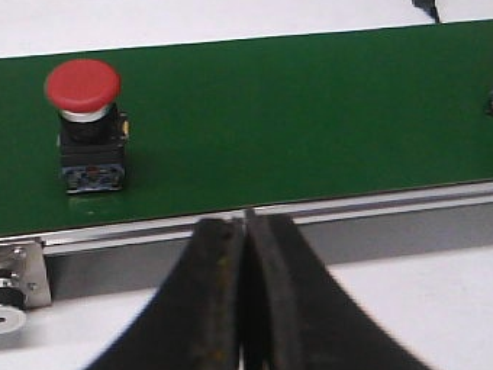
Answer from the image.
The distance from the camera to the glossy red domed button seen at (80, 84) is 0.372m.
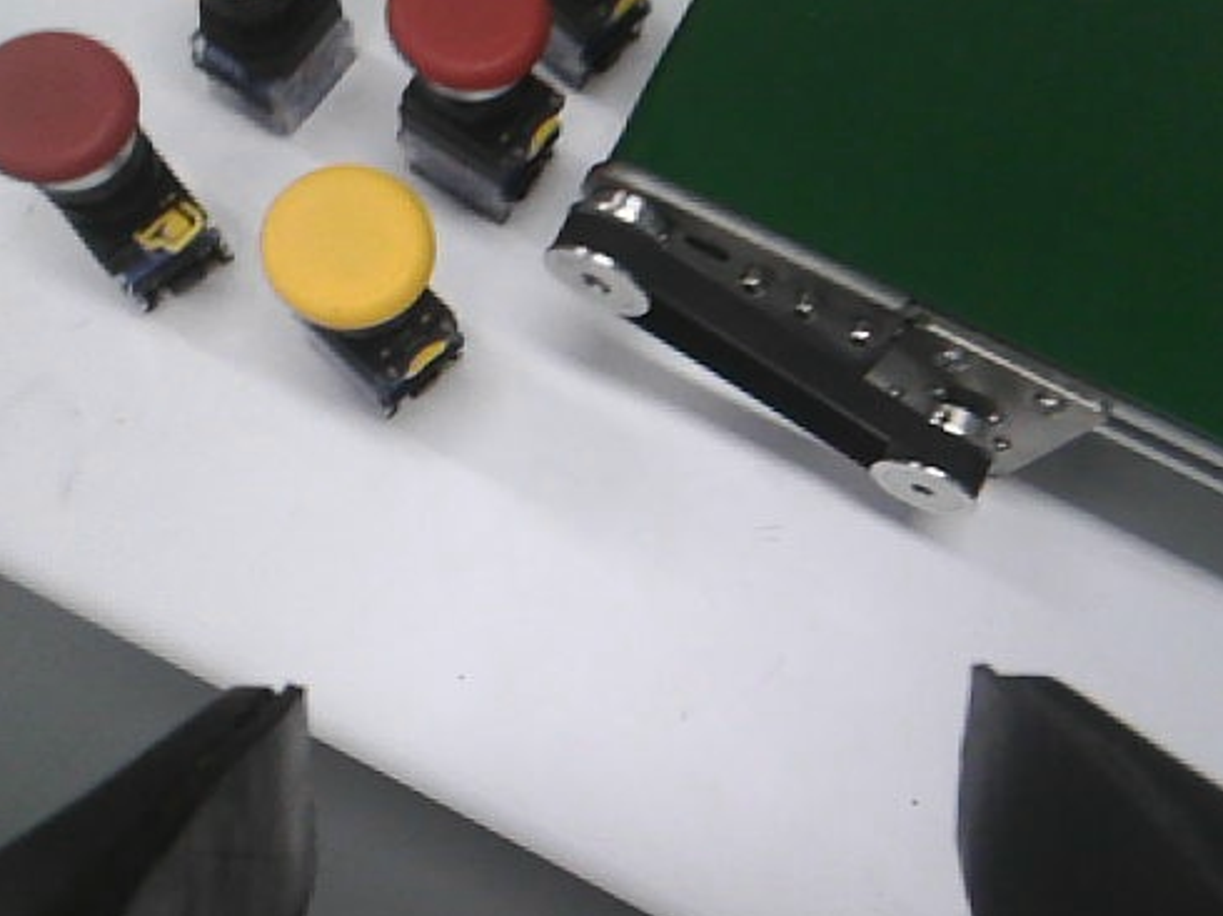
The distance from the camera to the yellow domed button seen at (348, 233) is 0.269m.
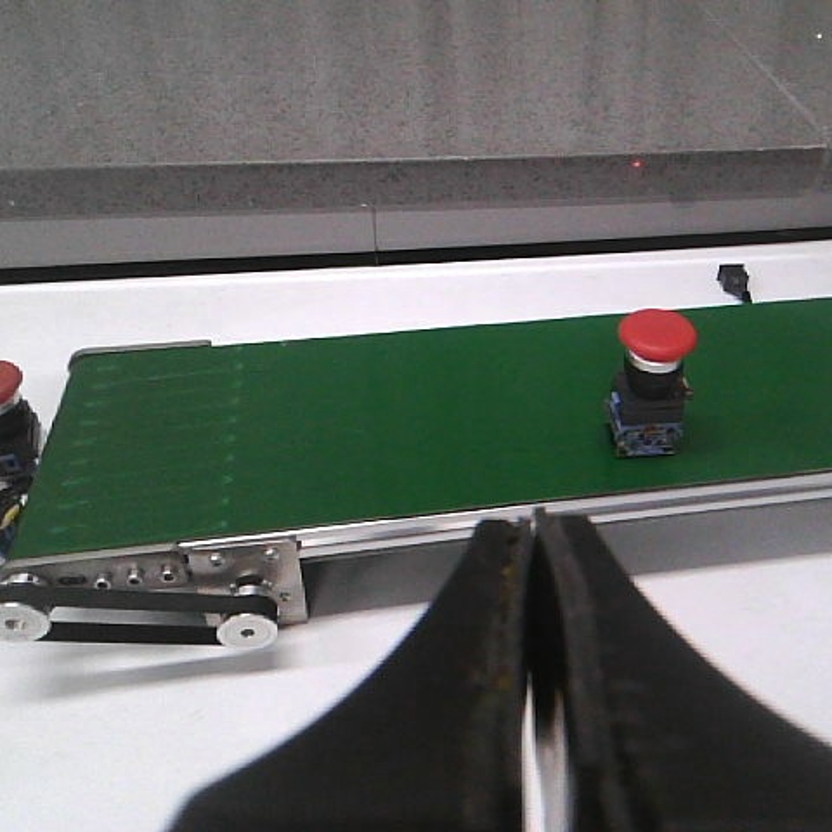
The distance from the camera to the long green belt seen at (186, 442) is 0.444m.
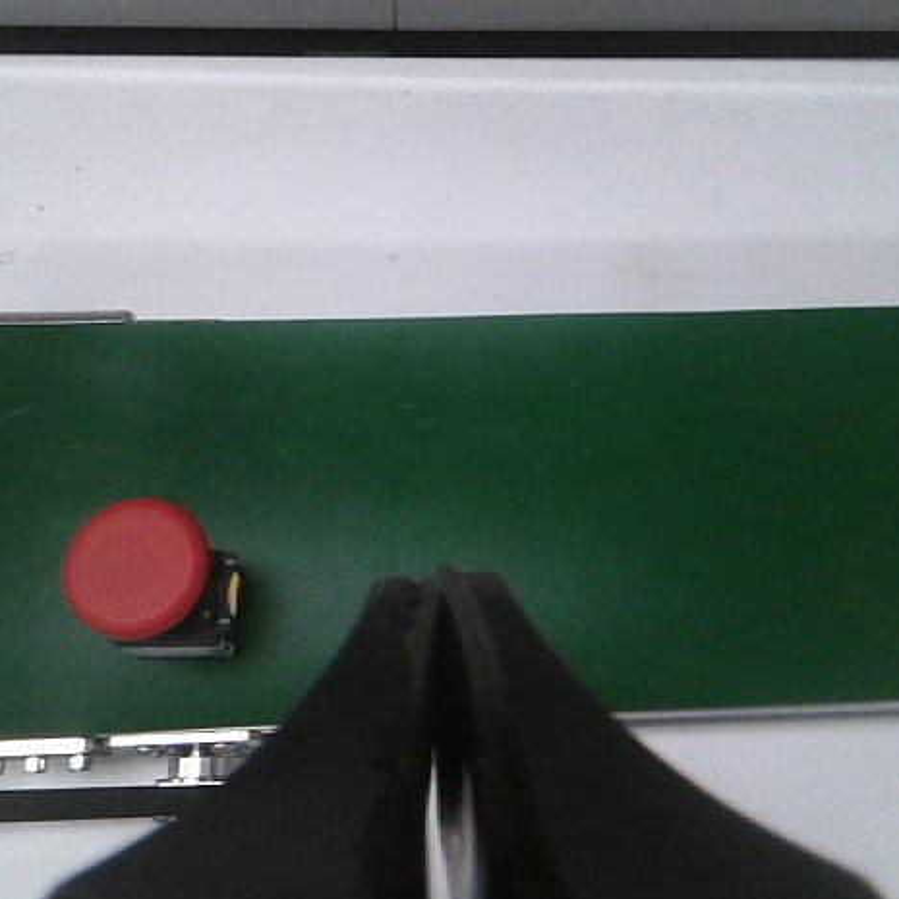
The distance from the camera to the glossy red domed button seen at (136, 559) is 0.273m.
